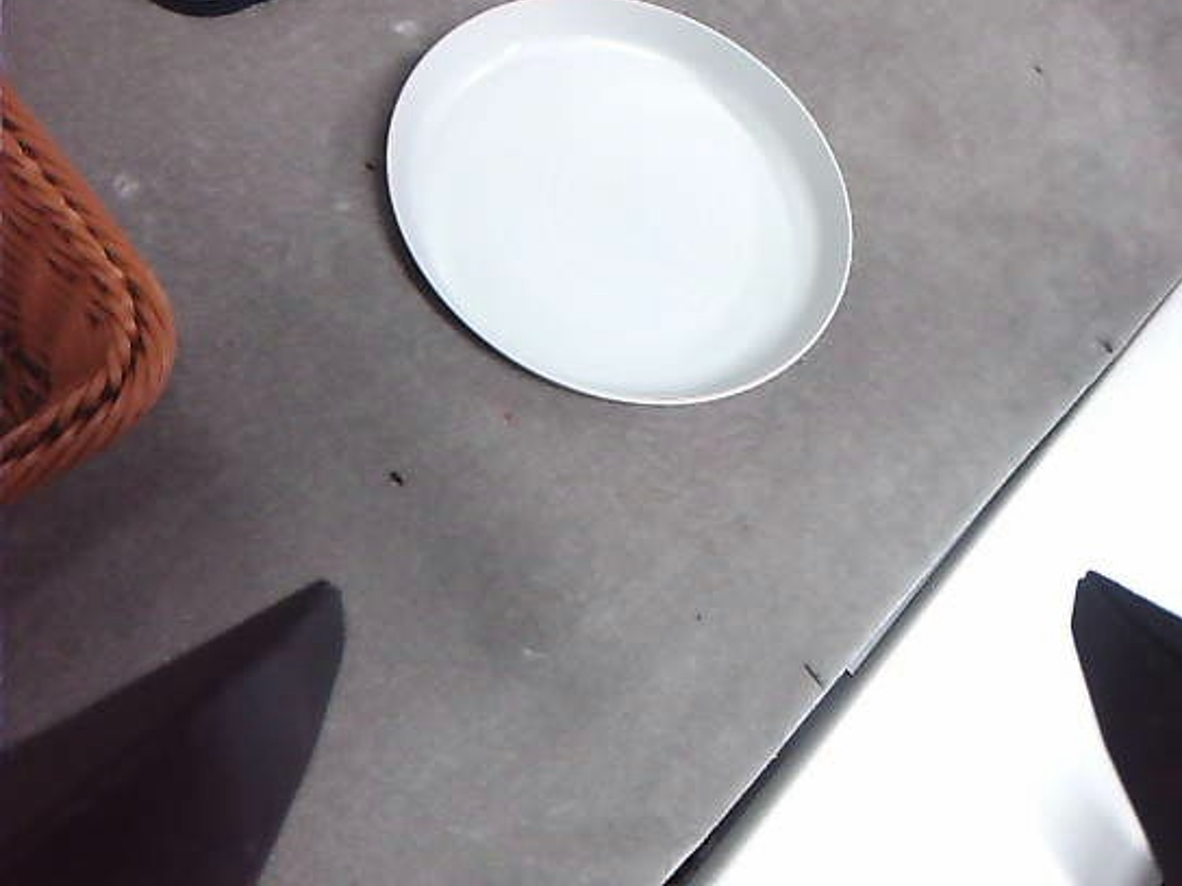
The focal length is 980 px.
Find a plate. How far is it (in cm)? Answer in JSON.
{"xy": [620, 194], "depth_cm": 40.0}
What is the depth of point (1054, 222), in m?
0.486
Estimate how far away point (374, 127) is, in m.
0.379
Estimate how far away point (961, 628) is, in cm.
37.9
